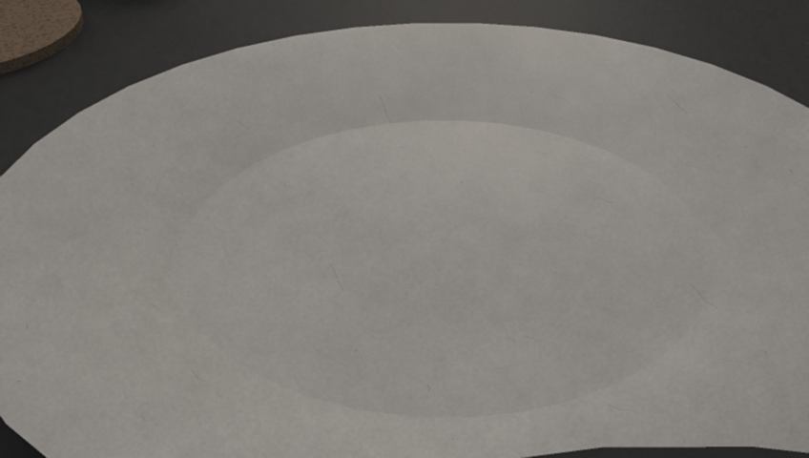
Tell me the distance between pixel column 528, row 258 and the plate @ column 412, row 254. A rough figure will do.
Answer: About 1 inch
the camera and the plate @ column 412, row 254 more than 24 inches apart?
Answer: No
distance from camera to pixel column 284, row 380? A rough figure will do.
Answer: About 9 inches
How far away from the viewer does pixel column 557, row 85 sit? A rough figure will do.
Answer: About 13 inches
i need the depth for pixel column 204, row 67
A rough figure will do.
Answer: About 13 inches
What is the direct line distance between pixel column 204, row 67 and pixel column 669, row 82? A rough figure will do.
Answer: About 5 inches
